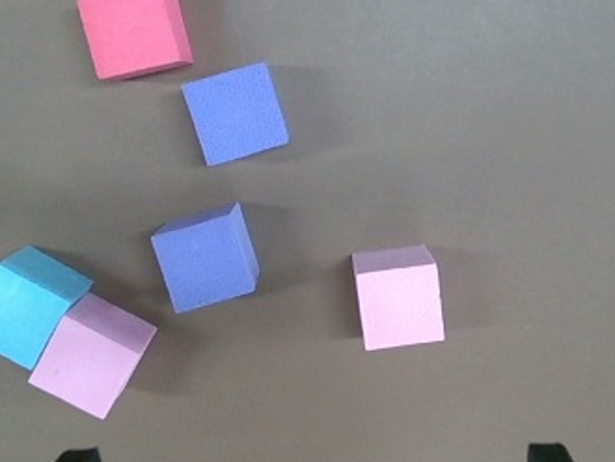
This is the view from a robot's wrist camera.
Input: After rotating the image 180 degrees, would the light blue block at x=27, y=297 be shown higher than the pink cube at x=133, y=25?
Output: Yes
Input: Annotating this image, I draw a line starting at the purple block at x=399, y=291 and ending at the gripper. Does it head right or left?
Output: Left
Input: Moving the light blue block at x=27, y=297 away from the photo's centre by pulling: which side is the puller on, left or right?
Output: Left
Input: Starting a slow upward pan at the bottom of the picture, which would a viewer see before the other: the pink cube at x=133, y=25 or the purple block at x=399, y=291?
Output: The purple block
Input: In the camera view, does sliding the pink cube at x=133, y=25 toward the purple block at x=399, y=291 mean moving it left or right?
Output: Right
